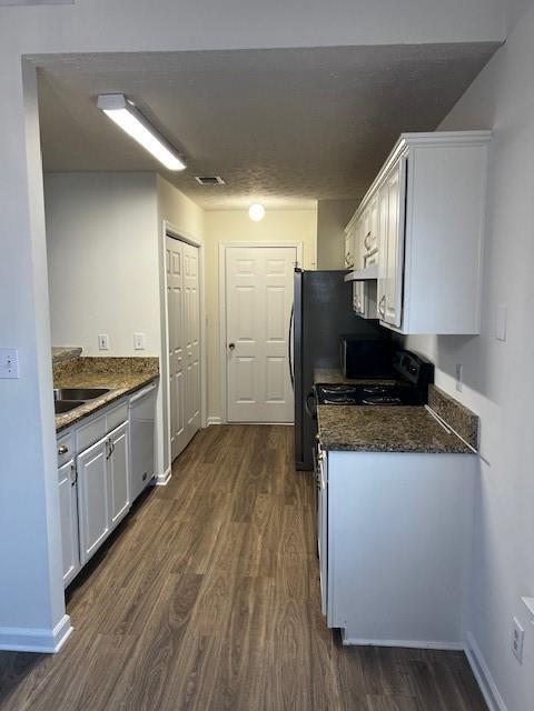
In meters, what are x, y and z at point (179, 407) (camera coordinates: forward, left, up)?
(4.57, 0.78, -0.46)

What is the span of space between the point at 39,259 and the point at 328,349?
259cm

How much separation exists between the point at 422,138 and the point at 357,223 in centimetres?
175

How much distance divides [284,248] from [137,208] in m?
2.15

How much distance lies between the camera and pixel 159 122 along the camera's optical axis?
101 inches

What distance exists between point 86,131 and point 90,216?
1048 millimetres

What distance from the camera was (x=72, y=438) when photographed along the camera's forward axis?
2.44 m

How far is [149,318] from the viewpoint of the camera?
3.76 m

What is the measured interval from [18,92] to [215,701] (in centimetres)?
233

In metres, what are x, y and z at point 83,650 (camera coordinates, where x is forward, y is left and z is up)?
(2.12, 0.75, -1.22)

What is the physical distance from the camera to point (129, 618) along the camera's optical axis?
233 centimetres

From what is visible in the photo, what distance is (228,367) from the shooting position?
5695 mm

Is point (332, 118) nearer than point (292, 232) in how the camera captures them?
Yes

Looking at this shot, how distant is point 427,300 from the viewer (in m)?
1.96

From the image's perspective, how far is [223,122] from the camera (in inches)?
101

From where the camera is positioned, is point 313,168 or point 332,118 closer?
point 332,118

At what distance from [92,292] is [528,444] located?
3112 millimetres

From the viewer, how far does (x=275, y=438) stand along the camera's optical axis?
524 cm

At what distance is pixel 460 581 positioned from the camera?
2.07m

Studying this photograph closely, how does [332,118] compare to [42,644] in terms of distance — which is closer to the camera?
[42,644]

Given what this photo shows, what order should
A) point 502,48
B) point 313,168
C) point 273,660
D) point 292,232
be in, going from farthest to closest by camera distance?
1. point 292,232
2. point 313,168
3. point 273,660
4. point 502,48

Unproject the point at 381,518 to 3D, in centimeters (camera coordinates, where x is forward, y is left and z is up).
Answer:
(208, -46, -66)

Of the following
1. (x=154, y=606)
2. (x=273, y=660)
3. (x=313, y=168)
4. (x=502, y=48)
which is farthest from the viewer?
(x=313, y=168)
